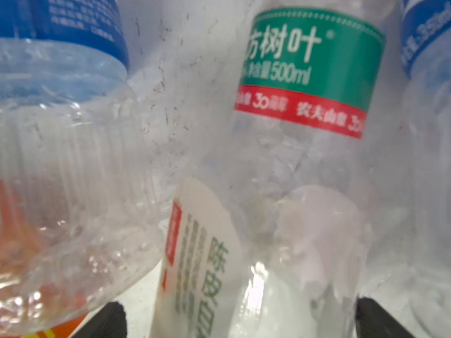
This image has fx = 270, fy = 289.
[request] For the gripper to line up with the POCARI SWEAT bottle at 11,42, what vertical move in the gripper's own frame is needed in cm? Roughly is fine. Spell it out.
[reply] Eight centimetres up.
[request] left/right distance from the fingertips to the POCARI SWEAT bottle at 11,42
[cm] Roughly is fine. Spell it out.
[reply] Six centimetres left.
